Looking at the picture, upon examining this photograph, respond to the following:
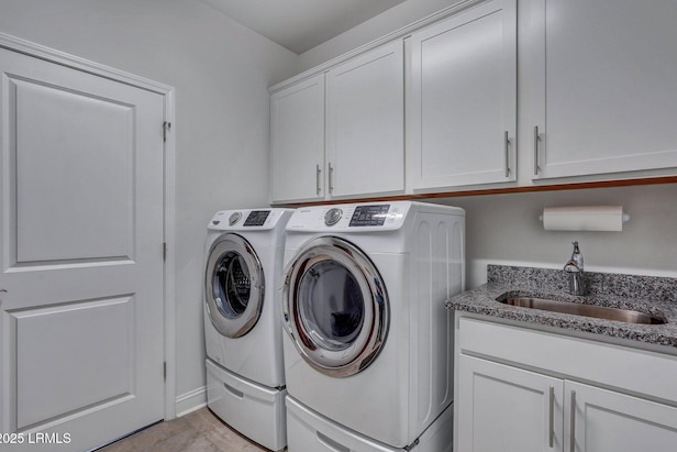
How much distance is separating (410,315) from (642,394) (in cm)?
75

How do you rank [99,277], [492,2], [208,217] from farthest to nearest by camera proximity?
[208,217] → [99,277] → [492,2]

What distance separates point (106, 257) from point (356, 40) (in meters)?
2.31

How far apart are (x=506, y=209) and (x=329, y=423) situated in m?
1.45

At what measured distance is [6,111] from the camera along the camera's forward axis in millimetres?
1522

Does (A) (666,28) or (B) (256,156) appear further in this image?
(B) (256,156)

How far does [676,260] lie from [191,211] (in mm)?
2557

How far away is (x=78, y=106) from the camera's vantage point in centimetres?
173

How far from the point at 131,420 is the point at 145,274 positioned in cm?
86

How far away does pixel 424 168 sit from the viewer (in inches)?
69.4

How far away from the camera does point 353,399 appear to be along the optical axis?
4.63ft

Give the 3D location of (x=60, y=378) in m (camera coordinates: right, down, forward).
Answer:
(-1.44, 0.79, 1.67)

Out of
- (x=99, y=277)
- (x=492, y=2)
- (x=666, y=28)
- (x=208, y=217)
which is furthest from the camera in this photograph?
(x=208, y=217)

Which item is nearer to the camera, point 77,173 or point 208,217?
point 77,173

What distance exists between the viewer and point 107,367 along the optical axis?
1.82m

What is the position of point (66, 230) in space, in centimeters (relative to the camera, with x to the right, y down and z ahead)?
(-142, 2, 169)

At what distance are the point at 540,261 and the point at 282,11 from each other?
7.66ft

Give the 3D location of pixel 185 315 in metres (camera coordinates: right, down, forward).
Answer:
(-1.02, 0.59, 2.16)

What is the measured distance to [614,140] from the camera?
1.25 m

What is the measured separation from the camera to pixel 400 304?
1.28m

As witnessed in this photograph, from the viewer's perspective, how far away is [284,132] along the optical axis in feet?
8.28

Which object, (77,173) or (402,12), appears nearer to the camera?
(77,173)

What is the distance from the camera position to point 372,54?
1.95 m
